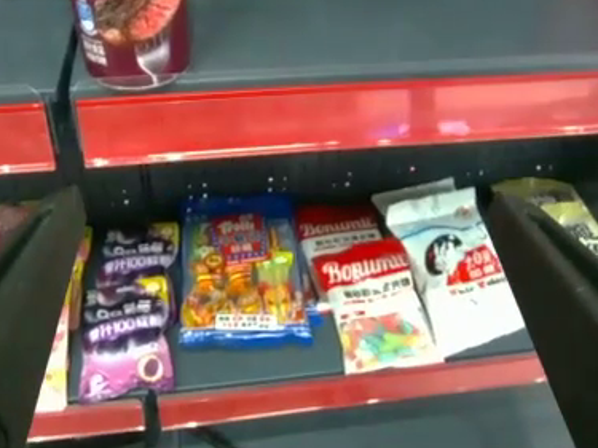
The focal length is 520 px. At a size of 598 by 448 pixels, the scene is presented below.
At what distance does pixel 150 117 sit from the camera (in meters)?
0.30

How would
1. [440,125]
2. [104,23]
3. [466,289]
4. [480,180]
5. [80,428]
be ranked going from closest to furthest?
[104,23]
[440,125]
[80,428]
[466,289]
[480,180]

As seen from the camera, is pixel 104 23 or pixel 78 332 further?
pixel 78 332

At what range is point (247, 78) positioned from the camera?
309 mm

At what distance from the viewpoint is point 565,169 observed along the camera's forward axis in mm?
895

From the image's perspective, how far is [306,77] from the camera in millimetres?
316

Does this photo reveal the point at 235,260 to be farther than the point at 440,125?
Yes

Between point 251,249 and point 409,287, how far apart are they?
0.21m

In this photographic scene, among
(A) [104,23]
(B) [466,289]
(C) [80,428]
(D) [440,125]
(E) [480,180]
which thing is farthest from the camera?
(E) [480,180]

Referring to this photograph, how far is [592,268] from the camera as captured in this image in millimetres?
103

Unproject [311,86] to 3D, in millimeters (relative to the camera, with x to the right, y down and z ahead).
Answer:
(7, -82, 314)

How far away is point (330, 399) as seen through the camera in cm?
63.8

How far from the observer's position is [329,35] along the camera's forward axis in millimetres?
354

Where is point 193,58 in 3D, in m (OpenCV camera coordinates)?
(-0.066, -0.103, 0.321)

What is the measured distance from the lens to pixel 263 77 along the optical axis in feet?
1.02

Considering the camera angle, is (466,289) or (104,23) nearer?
(104,23)

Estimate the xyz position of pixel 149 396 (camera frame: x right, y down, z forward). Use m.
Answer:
(-0.172, 0.198, 0.582)

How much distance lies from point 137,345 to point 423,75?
456 millimetres

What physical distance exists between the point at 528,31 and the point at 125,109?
27.9 cm

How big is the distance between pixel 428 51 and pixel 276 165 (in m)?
0.45

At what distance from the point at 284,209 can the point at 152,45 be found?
0.49 metres

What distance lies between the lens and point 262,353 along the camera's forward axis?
0.63m

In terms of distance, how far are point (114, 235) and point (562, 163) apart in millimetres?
717
